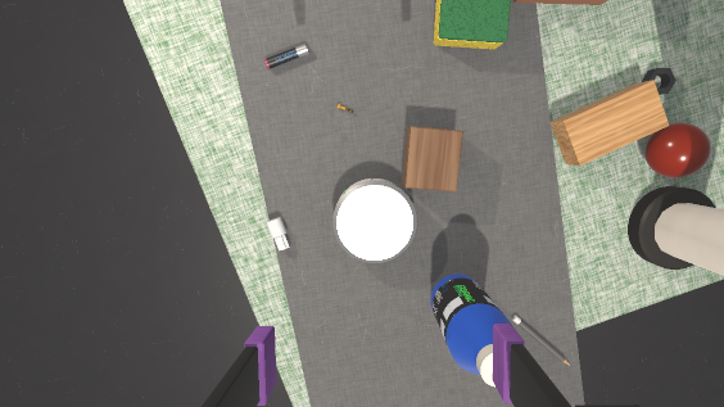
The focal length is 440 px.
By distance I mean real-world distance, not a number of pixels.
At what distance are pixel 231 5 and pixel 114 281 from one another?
1117mm

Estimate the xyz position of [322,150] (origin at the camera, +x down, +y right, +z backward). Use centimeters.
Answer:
(-5.5, -4.0, -46.4)

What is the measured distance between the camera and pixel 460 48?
0.449 meters

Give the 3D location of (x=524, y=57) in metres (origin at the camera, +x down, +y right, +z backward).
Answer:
(-0.152, 0.170, -0.451)

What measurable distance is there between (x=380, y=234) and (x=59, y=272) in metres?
1.238

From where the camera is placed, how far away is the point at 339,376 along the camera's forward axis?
0.499 metres

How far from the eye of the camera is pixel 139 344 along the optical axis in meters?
1.327

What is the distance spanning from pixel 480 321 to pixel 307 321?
0.668 ft

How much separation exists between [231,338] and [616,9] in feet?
4.095

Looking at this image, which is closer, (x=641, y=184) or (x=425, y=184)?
(x=425, y=184)

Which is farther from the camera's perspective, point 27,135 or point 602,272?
point 27,135

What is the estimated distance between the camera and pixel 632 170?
1.542ft

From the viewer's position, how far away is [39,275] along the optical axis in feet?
4.253

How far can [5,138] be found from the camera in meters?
1.242

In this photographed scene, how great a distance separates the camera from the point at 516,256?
1.575 ft

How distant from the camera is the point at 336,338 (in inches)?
19.41

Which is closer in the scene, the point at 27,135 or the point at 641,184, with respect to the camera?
the point at 641,184

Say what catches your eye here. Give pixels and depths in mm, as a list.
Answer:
- bottle (467,322): 373 mm
- battery (286,55): 440 mm
- plug (279,233): 463 mm
- pen (539,339): 486 mm
- can (374,221): 439 mm
- block (431,158): 426 mm
